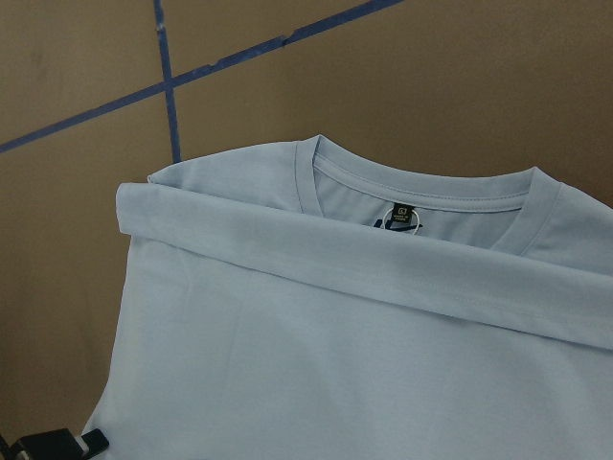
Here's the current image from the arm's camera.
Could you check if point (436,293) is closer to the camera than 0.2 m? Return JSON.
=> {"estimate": false}
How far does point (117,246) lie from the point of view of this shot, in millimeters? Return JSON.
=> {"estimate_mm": 442}
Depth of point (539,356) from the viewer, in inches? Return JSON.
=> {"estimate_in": 11.4}
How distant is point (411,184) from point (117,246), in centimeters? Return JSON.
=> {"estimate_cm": 29.4}
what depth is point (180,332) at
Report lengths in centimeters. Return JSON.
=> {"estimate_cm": 40.6}
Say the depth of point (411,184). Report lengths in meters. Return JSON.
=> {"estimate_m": 0.330}
